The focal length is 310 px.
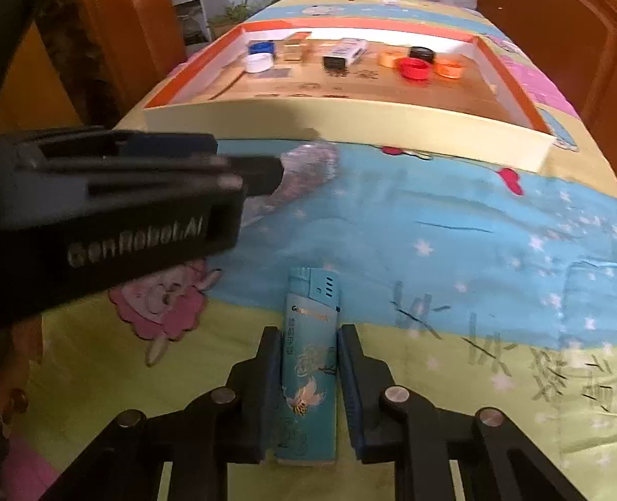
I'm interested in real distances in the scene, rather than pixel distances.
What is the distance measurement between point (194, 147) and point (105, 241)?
118 millimetres

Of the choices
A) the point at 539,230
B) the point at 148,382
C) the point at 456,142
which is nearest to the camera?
the point at 148,382

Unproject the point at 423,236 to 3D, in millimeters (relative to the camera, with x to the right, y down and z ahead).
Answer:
(59, -7, 152)

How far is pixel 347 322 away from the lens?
0.131 meters

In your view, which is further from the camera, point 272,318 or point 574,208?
point 574,208

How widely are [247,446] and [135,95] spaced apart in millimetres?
390

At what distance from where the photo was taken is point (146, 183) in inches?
2.46

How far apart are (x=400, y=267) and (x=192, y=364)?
10.6cm

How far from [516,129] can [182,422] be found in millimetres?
220

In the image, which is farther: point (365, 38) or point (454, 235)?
point (365, 38)

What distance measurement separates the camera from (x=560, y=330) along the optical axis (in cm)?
11.4

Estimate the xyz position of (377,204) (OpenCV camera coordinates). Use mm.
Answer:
(38, -25, 165)

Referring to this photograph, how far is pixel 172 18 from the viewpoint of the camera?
0.308 meters

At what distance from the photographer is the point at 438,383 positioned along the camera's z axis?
11.1cm

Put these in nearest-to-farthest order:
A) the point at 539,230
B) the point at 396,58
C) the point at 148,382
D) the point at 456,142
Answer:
the point at 148,382 → the point at 539,230 → the point at 456,142 → the point at 396,58

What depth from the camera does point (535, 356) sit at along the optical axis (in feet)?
0.361

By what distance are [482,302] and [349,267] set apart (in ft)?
0.218

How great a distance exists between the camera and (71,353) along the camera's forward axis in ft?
0.421

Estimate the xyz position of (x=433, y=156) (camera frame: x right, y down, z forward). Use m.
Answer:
(0.081, -0.061, 0.185)

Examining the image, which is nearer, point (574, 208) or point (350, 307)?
point (350, 307)

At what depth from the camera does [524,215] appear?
154 mm

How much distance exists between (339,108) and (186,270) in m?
0.130

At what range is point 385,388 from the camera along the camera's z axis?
0.268 feet
